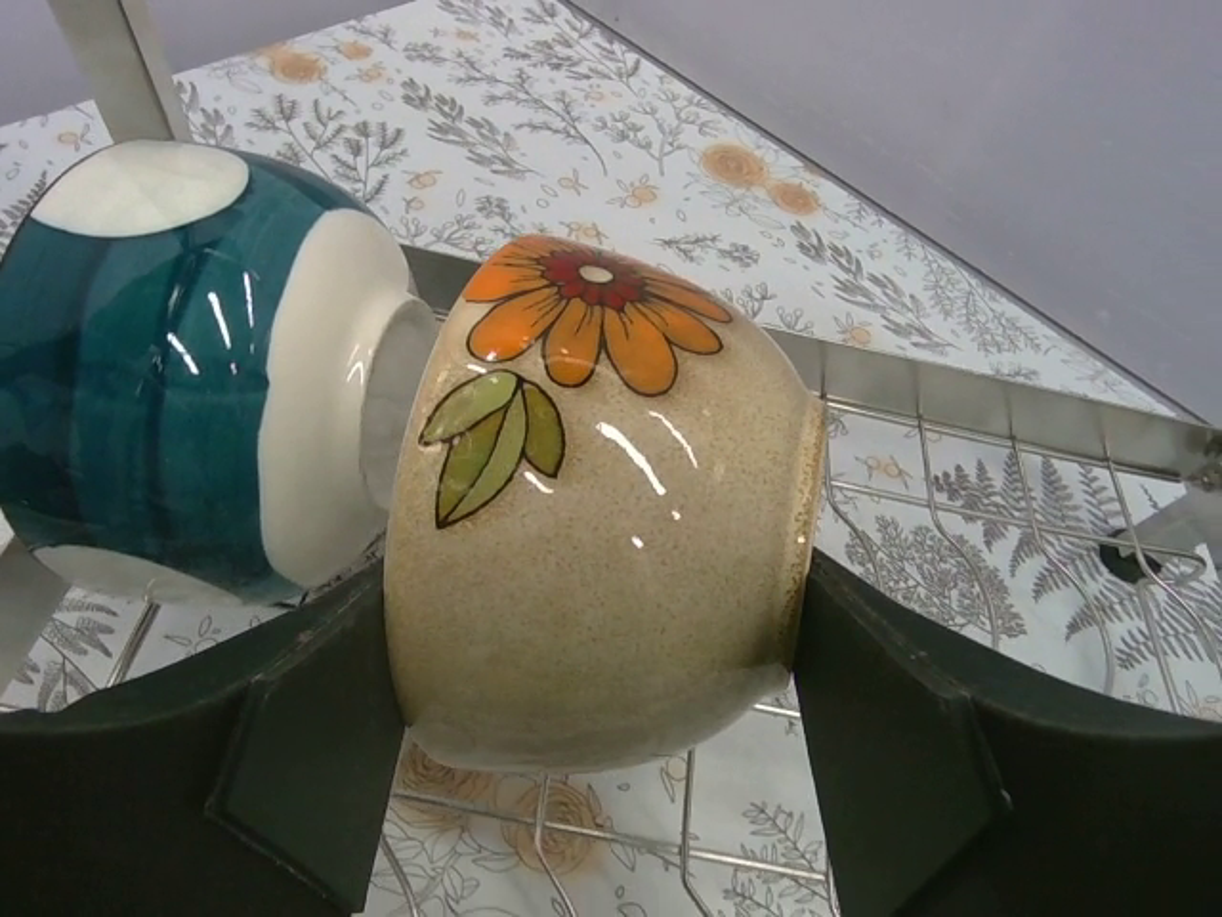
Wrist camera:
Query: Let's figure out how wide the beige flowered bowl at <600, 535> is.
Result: 68 millimetres
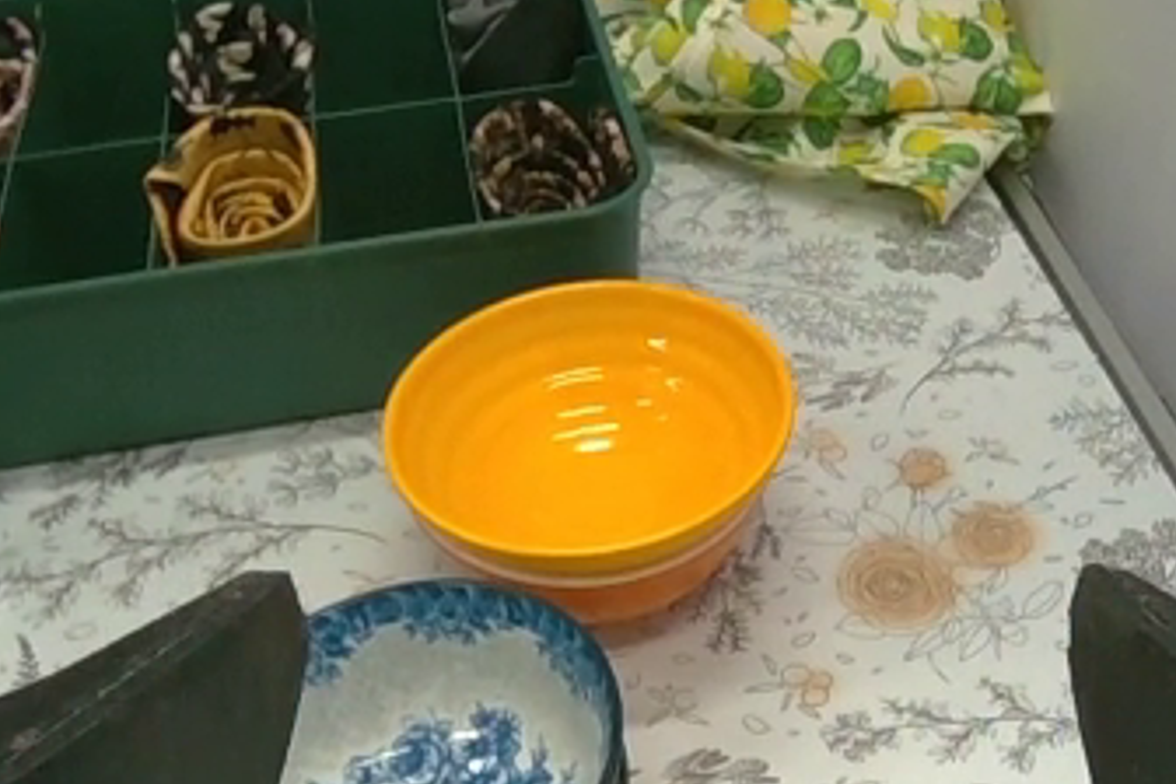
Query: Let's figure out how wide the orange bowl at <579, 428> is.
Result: 124 millimetres
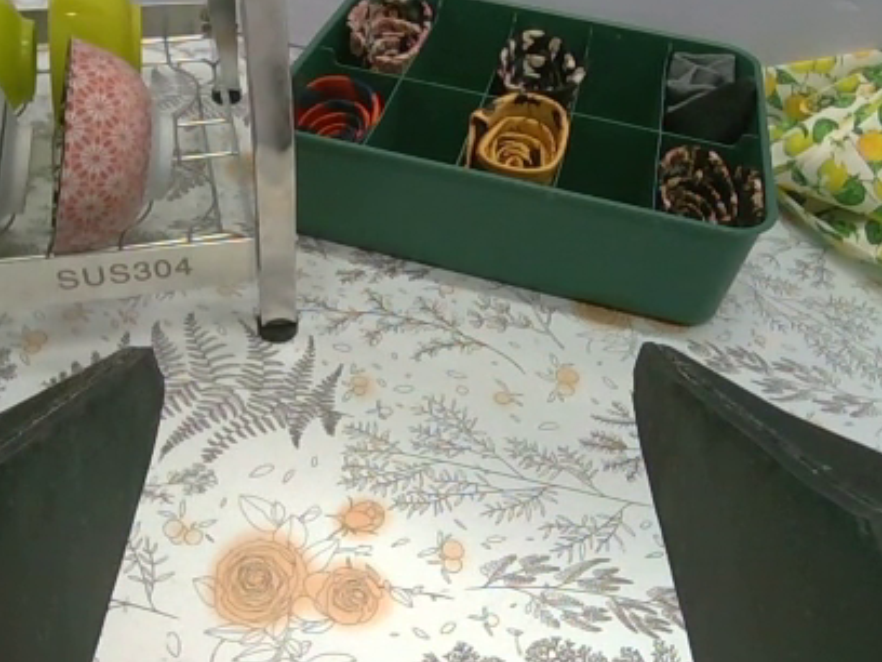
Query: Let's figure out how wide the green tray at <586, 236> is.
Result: 251 millimetres
